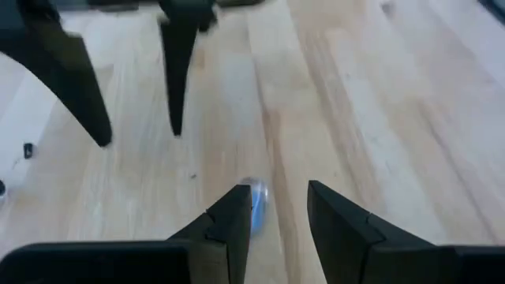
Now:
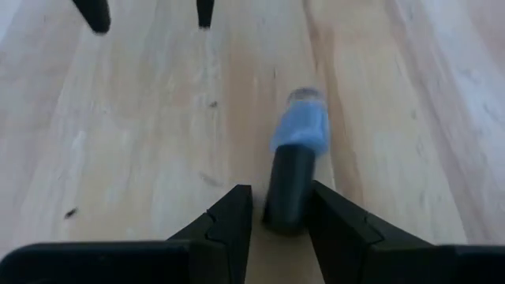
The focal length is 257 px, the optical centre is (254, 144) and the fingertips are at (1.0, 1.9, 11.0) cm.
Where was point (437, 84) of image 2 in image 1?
[353, 149]
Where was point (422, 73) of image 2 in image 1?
[343, 142]
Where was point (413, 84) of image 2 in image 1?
[336, 151]
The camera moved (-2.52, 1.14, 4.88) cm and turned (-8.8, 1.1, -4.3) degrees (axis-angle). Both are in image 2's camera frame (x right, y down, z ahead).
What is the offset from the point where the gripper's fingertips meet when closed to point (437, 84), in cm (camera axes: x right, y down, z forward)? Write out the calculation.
Match in image 1: (353, 149)
Lens distortion: small
Corrected for the turn = (353, 149) rotated by (8.8, -1.1, 4.3) degrees = (349, 117)
Disparity in x = 349 - 437 = -88 px
Pixels from centre = 349 - 254 = 95 px
Depth = (focal length · move right - pixels from centre · move ahead) / disparity = (257 · (-2.52) - 95 · 4.88) / (-88) = (-647.64 - 463.6) / (-88) = -1111.24 / (-88) = 12.6 cm
Right of the camera = (x - centre x) · depth / focal length = (437 - 254) · 12.6 / 257 = 9.0 cm
Down from the camera = (y - centre y) · depth / focal length = (84 - 144) · 12.6 / 257 = -2.9 cm
From the fingertips = (right, down, depth) - fingertips = (9.0, -2.9, 12.6) - (1.0, 1.9, 11.0) = (8.0, -4.8, 1.6) cm
Would the fingertips close on that exact spot? no
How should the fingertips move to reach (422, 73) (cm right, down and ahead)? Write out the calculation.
Match in image 1: (343, 142)
Lens distortion: small
Corrected for the turn = (343, 142) rotated by (8.8, -1.1, 4.3) degrees = (340, 109)
Disparity in x = 340 - 422 = -82 px
Pixels from centre = 340 - 254 = 86 px
Depth = (focal length · move right - pixels from centre · move ahead) / disparity = (257 · (-2.52) - 86 · 4.88) / (-82) = (-647.64 - 419.68) / (-82) = -1067.32 / (-82) = 13.0 cm
Right of the camera = (x - centre x) · depth / focal length = (422 - 254) · 13.0 / 257 = 8.5 cm
Down from the camera = (y - centre y) · depth / focal length = (73 - 144) · 13.0 / 257 = -3.6 cm
From the fingertips = (right, down, depth) - fingertips = (8.5, -3.6, 13.0) - (1.0, 1.9, 11.0) = (7.5, -5.5, 2.0) cm
Would the fingertips close on that exact spot? no
